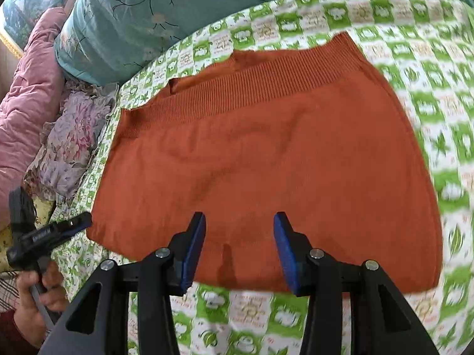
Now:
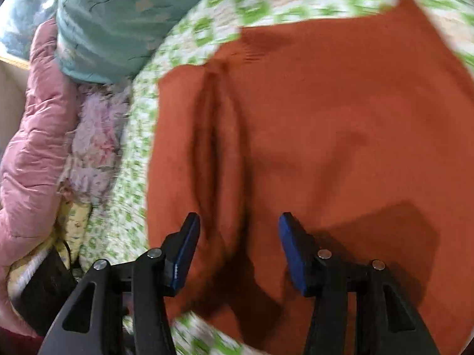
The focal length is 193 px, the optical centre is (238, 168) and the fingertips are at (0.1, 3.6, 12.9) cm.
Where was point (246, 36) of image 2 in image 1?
[236, 57]
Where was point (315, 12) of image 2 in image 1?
[285, 46]
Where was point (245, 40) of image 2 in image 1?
[234, 59]
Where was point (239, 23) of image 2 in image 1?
[233, 48]
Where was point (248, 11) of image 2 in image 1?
[240, 41]
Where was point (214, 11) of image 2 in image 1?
[214, 37]
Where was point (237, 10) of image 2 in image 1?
[232, 38]
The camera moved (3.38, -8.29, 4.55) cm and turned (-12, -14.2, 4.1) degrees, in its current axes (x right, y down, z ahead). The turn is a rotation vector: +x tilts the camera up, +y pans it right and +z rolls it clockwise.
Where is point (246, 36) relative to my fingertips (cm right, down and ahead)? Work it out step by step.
Match in image 1: (236, 57)
Lens distortion: noticeable, but triangulation still works here
Without the rotation = (236, 57) rotated by (12, 14.2, -4.1) degrees = (277, -11)
Disparity in y = -11 - 36 = -47 px
Pixels from centre = -11 - 168 = -179 px
Depth = (focal length · move down - pixels from centre · move ahead) / disparity = (193 · (-8.29) - (-179) · 4.55) / (-47) = (-1599.97 - (-814.45)) / (-47) = -785.52 / (-47) = 16.7 cm
Right of the camera ≈ 0.8 cm
Down from the camera ≈ -13.7 cm
Offset = (right, down, depth) - fingertips = (0.8, -13.7, 16.7) - (0.1, 3.6, 12.9) = (0.7, -17.3, 3.8) cm
Between the fingers? no
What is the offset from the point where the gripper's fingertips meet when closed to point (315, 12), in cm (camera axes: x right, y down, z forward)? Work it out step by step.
Match in image 1: (285, 46)
Lens distortion: too large to triangulate
Estimated depth ≈ 13.4 cm
Right of the camera ≈ 7.7 cm
Down from the camera ≈ -15.5 cm
Offset = (right, down, depth) - fingertips = (7.7, -15.5, 13.4) - (0.1, 3.6, 12.9) = (7.6, -19.1, 0.5) cm
Between the fingers? no
